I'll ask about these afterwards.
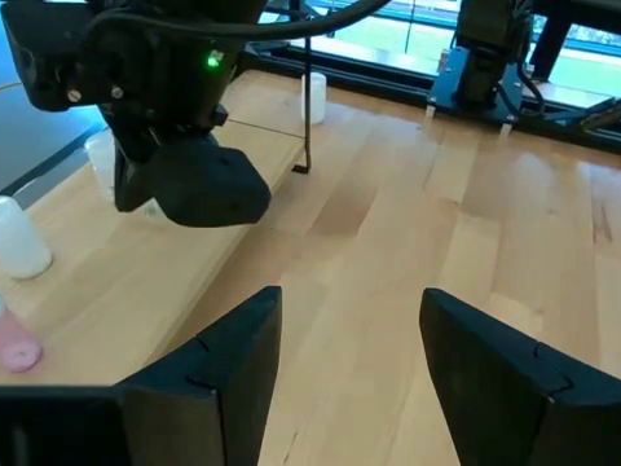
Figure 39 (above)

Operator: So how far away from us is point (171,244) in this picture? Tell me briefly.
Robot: It's 36 cm away.
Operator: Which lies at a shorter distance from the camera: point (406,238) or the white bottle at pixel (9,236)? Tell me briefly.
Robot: Should be the white bottle at pixel (9,236).
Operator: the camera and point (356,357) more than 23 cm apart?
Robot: Yes
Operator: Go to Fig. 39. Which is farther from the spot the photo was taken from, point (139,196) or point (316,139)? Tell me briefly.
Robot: Looks like point (316,139).
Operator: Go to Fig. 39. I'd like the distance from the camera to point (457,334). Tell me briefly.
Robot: Looks like 8 cm.
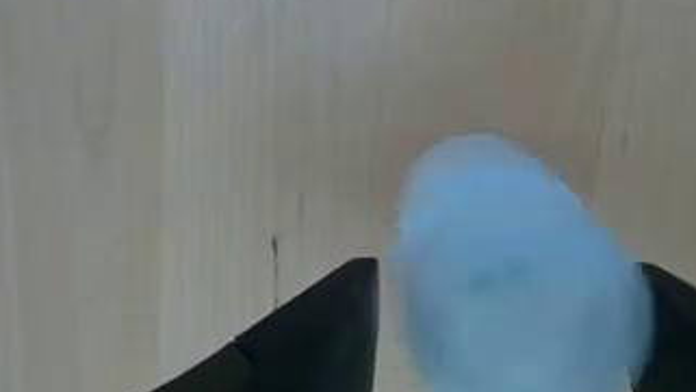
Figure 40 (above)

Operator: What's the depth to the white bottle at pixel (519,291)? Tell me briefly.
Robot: 10 cm.
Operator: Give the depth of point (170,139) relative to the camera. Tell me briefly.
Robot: Roughly 16 cm.
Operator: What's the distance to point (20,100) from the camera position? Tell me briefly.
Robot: Around 16 cm.
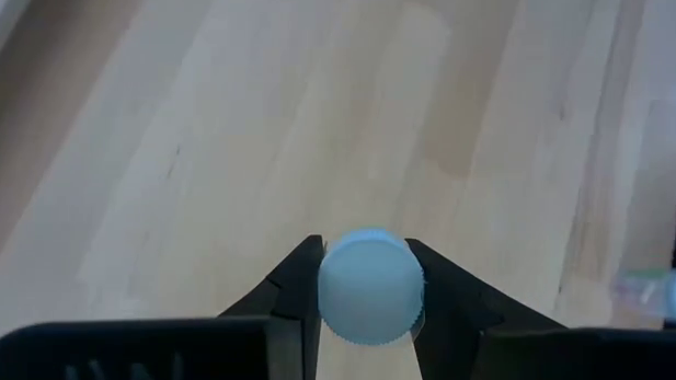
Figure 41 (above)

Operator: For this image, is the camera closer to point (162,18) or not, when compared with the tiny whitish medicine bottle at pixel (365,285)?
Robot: No
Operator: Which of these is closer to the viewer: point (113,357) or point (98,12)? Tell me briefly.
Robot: The closer one is point (113,357).
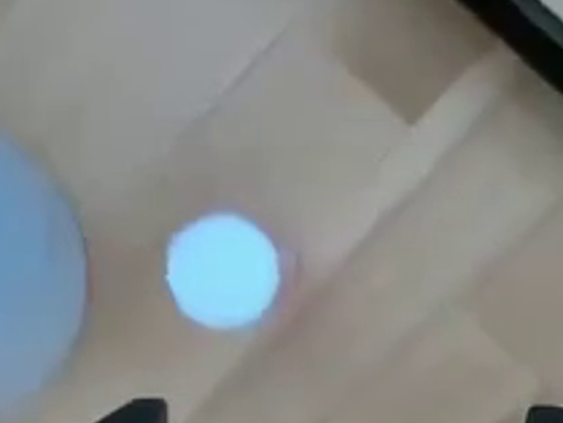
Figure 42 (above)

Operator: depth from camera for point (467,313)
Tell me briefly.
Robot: It's roughly 26 cm from the lens.
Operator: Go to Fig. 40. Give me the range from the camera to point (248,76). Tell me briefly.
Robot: Looks like 15 cm.
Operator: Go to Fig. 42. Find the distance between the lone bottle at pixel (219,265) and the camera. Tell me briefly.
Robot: 21 cm.
